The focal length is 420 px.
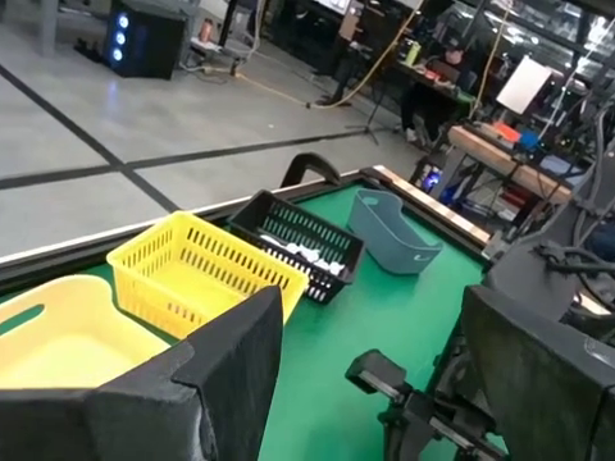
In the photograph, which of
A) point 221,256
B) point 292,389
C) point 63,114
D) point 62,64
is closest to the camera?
point 292,389

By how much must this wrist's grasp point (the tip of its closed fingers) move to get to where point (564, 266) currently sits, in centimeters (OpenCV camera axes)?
(17.7, 0.8, 19.2)

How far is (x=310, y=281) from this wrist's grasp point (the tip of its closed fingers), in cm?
36.4

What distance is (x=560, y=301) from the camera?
299 mm

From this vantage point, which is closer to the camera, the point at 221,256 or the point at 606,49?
the point at 221,256

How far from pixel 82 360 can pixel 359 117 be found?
15.707ft

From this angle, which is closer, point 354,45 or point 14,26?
point 14,26

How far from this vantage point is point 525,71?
2236 millimetres

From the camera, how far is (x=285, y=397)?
14.29 inches

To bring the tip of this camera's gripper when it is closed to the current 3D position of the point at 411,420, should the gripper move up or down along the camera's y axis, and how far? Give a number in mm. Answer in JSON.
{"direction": "down", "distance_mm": 127}

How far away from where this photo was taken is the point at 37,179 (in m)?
1.766

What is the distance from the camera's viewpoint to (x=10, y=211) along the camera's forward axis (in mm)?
1568

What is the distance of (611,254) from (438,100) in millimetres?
2378

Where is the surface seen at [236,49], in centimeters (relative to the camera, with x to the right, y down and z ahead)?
(-70.4, -181.6, 421.2)

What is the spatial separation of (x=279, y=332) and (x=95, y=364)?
0.275 m

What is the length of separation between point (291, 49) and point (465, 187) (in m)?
3.142

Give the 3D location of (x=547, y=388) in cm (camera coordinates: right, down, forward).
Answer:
(4.1, 2.7, 6.7)

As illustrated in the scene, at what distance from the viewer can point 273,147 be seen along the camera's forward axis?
3076mm

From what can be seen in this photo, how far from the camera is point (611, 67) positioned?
12.019ft

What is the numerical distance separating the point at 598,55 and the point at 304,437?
4.724 m

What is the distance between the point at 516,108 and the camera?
2260 mm

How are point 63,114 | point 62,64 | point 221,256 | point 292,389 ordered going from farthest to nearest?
1. point 62,64
2. point 63,114
3. point 221,256
4. point 292,389

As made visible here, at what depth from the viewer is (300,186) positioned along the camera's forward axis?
2.337ft

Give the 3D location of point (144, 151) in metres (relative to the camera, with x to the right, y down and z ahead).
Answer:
(-0.876, -0.425, 2.297)

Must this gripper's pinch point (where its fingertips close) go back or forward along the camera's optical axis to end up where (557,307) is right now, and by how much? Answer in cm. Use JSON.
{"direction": "forward", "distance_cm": 18.9}

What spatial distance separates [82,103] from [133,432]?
2875 mm

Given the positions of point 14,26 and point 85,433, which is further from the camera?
point 14,26
